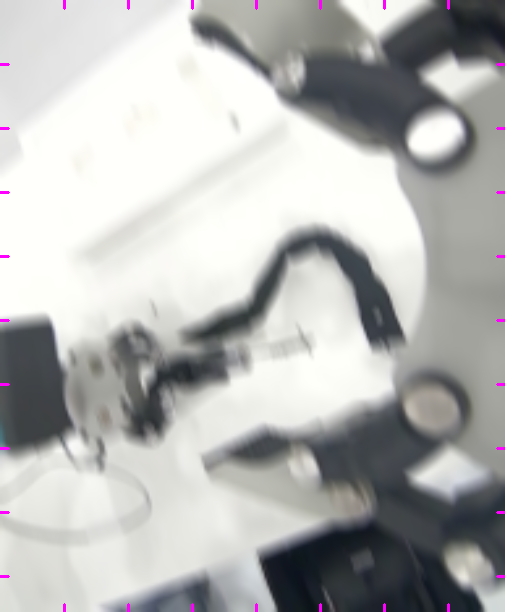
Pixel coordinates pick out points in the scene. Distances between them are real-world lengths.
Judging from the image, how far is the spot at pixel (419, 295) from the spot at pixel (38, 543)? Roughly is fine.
About 0.55 m
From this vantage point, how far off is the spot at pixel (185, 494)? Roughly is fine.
About 0.43 m
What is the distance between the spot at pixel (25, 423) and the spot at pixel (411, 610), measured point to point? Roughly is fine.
About 0.80 m
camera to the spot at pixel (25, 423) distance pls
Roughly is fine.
About 0.18 m
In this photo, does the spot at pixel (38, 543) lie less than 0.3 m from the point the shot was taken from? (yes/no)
No
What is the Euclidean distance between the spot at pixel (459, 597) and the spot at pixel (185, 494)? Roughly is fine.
About 0.60 m
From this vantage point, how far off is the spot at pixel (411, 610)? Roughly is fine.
About 0.70 m
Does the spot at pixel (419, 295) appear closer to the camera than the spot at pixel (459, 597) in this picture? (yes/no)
Yes
